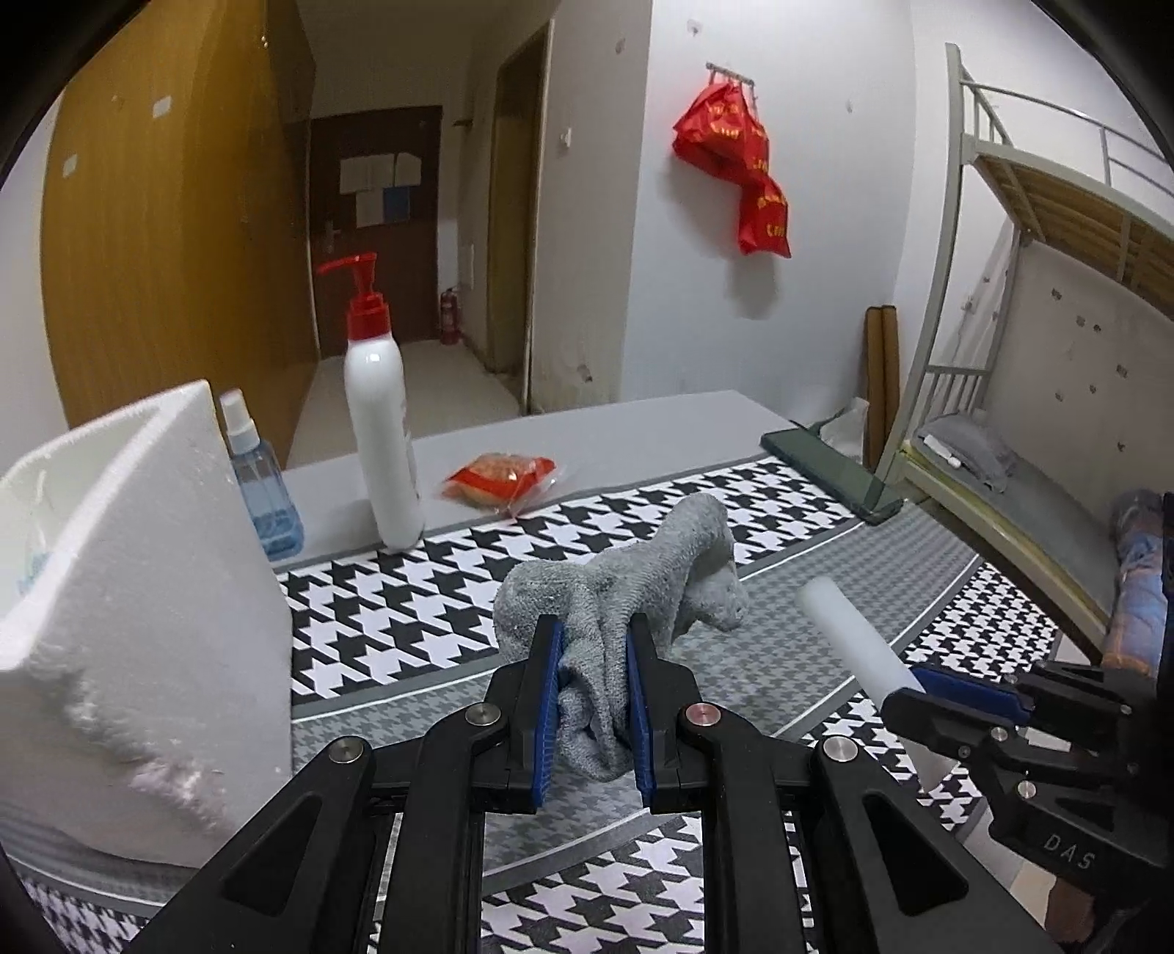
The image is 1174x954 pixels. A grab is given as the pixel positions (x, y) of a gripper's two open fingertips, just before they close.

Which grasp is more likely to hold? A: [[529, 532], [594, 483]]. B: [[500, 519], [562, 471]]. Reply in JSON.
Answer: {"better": "B", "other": "misses"}

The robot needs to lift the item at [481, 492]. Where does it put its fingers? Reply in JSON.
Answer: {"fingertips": [[498, 521], [571, 473]]}

